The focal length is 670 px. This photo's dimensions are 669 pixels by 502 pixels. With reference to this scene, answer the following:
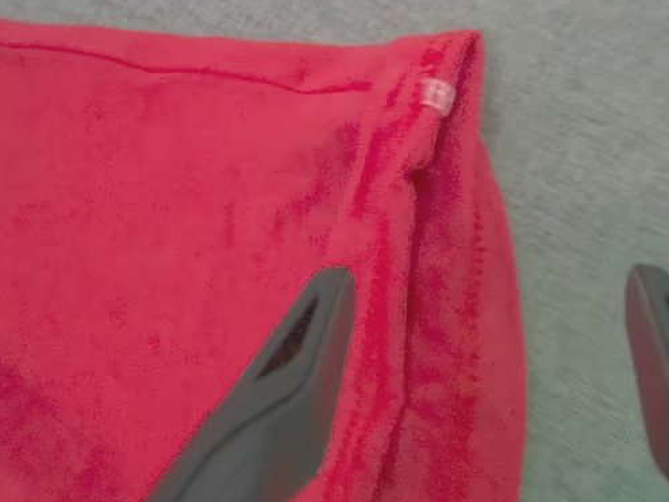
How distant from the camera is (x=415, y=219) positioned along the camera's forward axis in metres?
0.17

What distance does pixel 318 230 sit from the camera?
16.8 cm

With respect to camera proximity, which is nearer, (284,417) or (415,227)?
(284,417)

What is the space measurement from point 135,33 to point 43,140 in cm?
3.8

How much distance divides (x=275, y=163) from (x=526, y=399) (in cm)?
8.5

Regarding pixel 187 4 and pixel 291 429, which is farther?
pixel 187 4

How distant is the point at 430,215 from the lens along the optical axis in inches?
6.54

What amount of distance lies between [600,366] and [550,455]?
2.4 cm

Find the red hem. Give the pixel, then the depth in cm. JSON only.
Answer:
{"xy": [433, 88], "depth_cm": 16.5}

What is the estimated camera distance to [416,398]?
0.16m

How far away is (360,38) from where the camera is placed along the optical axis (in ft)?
0.60

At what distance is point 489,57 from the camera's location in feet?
0.58

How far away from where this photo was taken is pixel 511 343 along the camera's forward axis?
0.531 ft

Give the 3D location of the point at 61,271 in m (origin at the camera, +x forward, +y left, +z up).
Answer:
(0.176, 0.064, -0.004)

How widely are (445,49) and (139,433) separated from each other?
0.384 ft

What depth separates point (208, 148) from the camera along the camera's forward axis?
17.8 cm

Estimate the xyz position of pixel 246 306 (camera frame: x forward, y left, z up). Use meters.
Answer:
(0.168, 0.020, -0.013)

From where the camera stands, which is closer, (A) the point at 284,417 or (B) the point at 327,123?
(A) the point at 284,417
